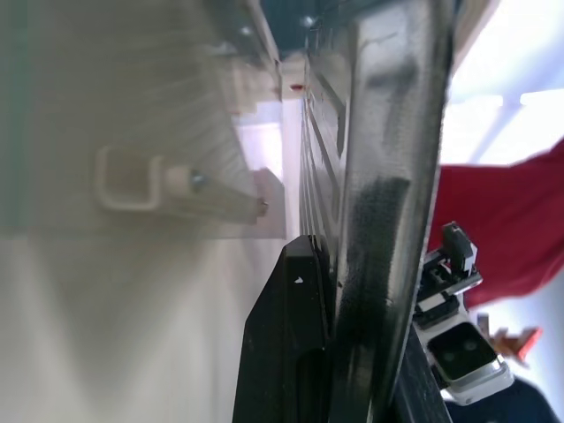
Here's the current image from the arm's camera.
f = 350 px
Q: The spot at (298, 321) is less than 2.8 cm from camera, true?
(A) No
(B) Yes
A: (A) No
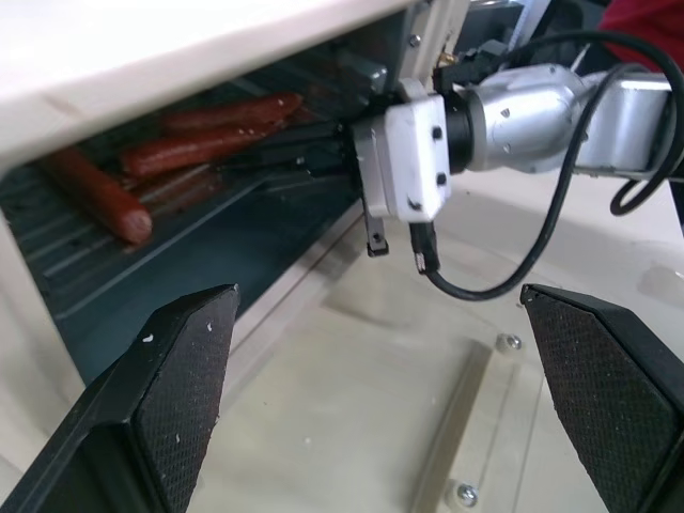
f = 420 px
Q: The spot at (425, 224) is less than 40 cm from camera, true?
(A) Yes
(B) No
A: (A) Yes
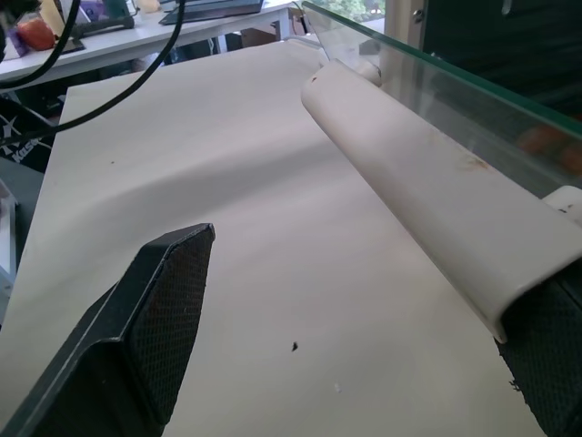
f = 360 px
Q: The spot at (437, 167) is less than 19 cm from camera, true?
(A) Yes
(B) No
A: (A) Yes
